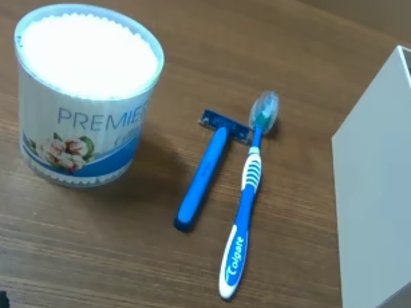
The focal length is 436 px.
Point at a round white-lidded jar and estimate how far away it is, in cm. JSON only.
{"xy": [88, 93], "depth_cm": 22.1}
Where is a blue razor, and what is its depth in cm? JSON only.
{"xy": [204, 166], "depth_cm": 30.4}
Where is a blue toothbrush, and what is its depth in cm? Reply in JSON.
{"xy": [245, 220], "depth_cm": 28.6}
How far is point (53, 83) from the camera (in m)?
0.216
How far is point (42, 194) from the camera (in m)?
0.261
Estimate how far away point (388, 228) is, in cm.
25.8
